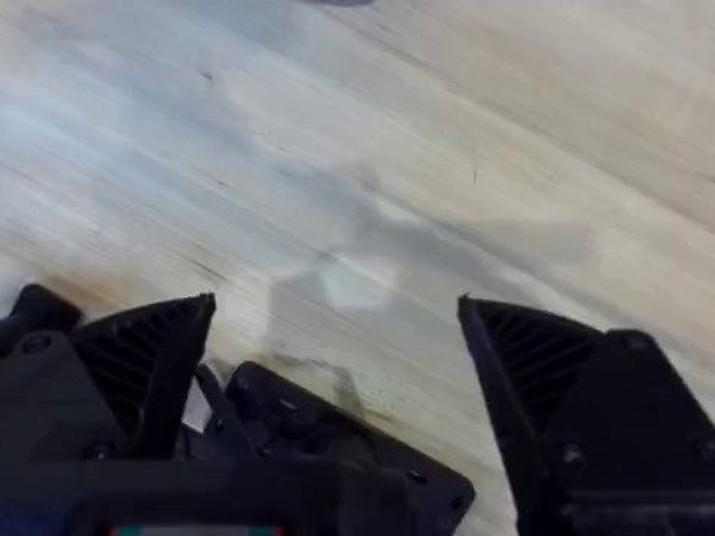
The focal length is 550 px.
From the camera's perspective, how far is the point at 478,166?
392mm

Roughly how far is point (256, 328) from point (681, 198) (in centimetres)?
31.8

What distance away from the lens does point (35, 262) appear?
400mm

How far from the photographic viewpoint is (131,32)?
0.380 m

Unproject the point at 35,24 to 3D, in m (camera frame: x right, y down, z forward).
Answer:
(-0.233, -0.176, 0.380)

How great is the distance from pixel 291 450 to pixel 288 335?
0.084 metres

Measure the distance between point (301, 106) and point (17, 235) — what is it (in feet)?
0.771

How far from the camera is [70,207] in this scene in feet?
1.297

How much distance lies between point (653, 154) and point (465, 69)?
5.68 inches

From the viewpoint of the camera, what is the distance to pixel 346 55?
38.3 centimetres

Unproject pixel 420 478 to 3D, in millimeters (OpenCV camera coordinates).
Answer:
(47, 157, 411)

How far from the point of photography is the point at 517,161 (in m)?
0.392

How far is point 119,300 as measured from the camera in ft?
1.323

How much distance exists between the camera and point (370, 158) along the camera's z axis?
0.392 metres

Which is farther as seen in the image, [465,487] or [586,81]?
[465,487]

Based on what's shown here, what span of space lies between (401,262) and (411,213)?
0.037 meters

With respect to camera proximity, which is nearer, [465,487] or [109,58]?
[109,58]

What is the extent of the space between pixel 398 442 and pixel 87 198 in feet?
0.968

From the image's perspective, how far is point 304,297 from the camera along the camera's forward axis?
0.404 meters

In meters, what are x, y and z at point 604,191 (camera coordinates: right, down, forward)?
(0.174, -0.055, 0.394)
